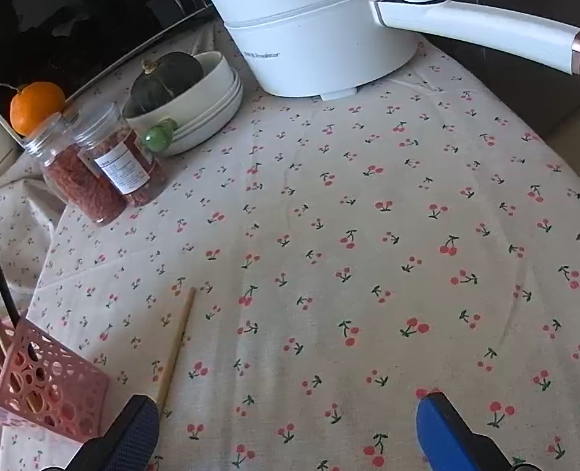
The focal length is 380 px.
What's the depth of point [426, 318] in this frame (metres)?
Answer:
That's 0.218 m.
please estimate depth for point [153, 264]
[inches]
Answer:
Estimated at 13.7 in.
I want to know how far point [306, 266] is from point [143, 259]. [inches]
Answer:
I get 6.9 in.
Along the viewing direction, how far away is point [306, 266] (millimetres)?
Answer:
Estimated at 279 mm.
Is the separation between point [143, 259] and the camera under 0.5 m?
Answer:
yes
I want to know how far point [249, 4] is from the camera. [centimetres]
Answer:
Its depth is about 34.1 cm.
